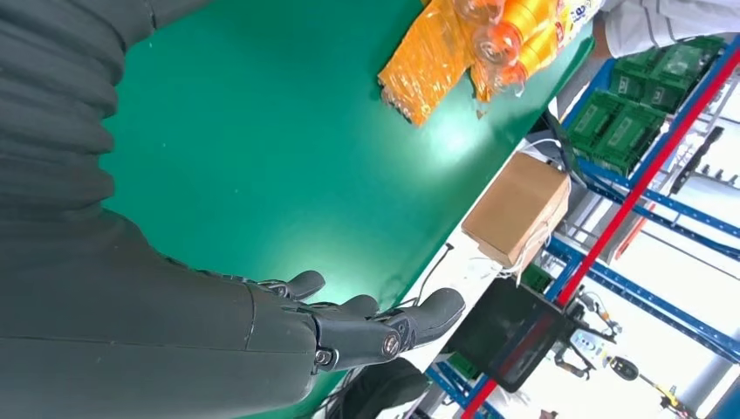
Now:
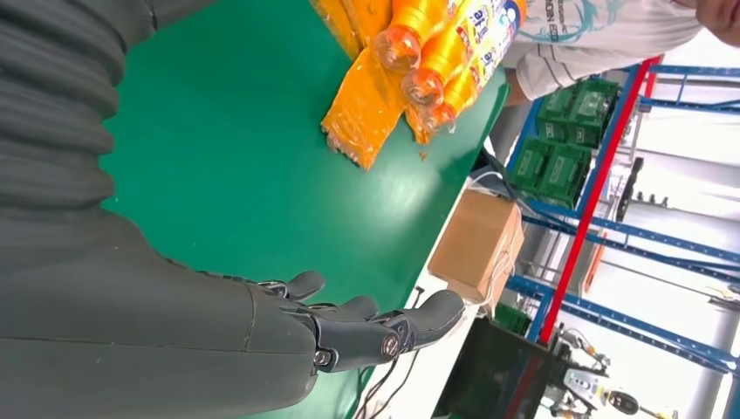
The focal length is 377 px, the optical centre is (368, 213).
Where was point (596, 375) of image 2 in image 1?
[604, 340]
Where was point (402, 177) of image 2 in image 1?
[454, 136]
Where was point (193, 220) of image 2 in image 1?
[237, 168]
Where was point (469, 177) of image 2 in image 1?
[524, 140]
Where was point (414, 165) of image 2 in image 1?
[469, 123]
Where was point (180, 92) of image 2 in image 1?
[234, 36]
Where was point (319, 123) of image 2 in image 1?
[376, 75]
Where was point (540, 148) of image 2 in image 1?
[608, 105]
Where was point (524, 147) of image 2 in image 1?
[589, 101]
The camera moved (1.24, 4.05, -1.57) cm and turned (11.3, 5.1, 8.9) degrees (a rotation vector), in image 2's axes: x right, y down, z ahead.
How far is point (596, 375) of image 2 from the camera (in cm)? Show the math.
Same point in image 1: (604, 340)
Lens distortion: small
Without the rotation = (604, 340) rotated by (-11.3, -5.1, -8.9) degrees = (598, 382)
Disparity in y = 382 − 375 = 7 px, too small to triangulate
Estimated depth ≈ 312.7 cm
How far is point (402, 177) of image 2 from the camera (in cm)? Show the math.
Same point in image 1: (454, 136)
Lens distortion: small
Without the rotation = (454, 136) rotated by (-11.3, -5.1, -8.9) degrees = (411, 202)
Disparity in y = 202 − 177 = 25 px
Pixels from centre = 202 − 213 = -11 px
Depth = (focal length × move down − pixels from centre × move ahead) / disparity = (377 × 4.05 − (-11) × (-1.57)) / 25 = (1526.85 − 17.27) / 25 = 1509.58 / 25 = 60.4 cm
